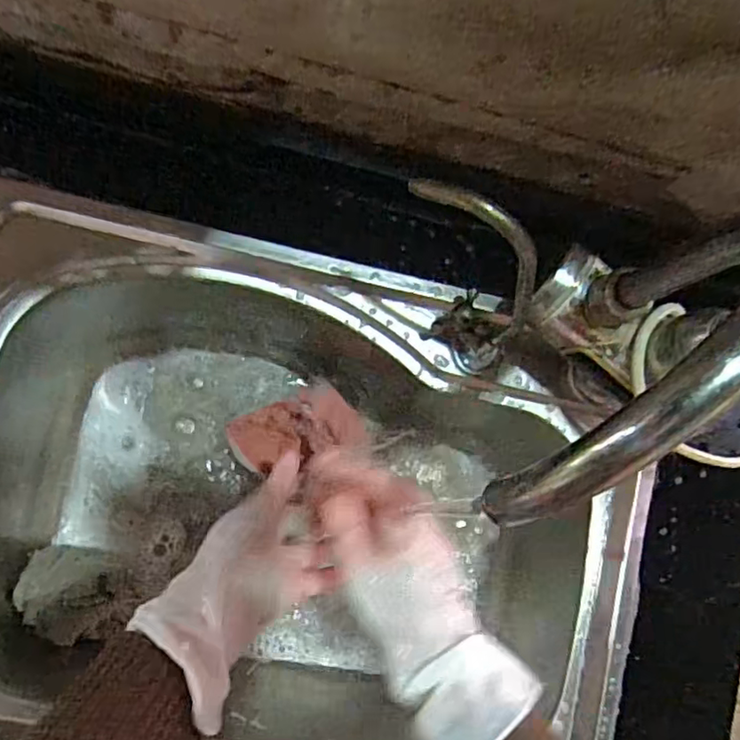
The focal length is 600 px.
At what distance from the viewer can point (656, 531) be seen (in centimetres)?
50.4

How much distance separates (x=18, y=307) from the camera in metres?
0.462

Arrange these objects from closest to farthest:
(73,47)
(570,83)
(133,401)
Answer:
(570,83)
(73,47)
(133,401)

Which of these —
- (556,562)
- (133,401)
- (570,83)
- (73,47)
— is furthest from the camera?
(133,401)

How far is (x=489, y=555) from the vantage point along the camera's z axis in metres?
0.634

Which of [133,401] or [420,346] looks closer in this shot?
[420,346]

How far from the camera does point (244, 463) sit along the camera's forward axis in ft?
1.980

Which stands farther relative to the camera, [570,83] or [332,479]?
[332,479]

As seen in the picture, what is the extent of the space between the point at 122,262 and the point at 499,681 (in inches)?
16.23

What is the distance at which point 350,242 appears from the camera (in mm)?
540

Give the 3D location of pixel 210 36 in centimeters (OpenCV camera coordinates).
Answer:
(-10.0, -20.2, 39.7)

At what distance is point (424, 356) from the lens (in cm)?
50.6

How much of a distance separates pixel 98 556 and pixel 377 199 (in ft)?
1.373

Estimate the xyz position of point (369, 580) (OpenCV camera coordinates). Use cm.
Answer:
(-0.1, 14.2, 39.2)

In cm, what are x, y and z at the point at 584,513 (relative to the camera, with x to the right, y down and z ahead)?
(18.0, 12.4, 51.5)

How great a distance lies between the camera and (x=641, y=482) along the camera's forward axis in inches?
19.88

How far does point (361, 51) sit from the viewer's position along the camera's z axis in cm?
37.5

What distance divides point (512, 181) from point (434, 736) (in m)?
0.399

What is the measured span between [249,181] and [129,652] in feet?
1.322

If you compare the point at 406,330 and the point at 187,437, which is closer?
the point at 406,330

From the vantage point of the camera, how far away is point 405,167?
1.614 feet

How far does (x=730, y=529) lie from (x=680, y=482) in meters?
0.057

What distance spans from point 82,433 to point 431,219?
40.1cm
